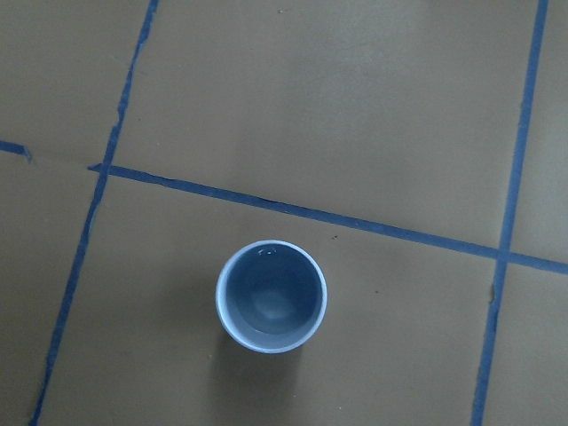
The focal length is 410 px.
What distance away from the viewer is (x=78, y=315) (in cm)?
39.9

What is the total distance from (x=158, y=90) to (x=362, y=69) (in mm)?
212

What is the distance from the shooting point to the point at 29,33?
44.2 cm

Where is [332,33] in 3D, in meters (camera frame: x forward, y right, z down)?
(0.428, 0.049, -0.186)

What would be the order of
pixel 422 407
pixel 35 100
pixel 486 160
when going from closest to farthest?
pixel 422 407 < pixel 486 160 < pixel 35 100

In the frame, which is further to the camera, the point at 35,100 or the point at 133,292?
the point at 35,100

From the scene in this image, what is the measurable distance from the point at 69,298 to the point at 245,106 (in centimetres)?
25.7

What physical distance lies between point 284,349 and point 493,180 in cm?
26.7

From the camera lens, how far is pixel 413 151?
0.408 metres

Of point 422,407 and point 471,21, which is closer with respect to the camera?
point 422,407

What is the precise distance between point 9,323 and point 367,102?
0.417 metres

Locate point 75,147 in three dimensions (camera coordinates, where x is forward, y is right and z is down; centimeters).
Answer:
(42.2, -21.5, -6.6)

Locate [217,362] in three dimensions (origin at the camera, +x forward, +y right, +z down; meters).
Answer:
(0.388, -0.063, 0.143)

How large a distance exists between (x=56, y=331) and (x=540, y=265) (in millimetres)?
468

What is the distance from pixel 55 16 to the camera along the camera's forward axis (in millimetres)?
443

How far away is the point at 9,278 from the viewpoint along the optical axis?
1.333 ft

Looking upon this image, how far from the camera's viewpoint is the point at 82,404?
387 millimetres

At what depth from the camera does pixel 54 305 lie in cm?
40.1

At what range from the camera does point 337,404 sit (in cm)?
37.9

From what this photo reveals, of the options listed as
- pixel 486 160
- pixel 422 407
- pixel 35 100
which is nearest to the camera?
pixel 422 407

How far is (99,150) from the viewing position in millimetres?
421

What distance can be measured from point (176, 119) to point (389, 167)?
22.2cm

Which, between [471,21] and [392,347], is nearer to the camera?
[392,347]
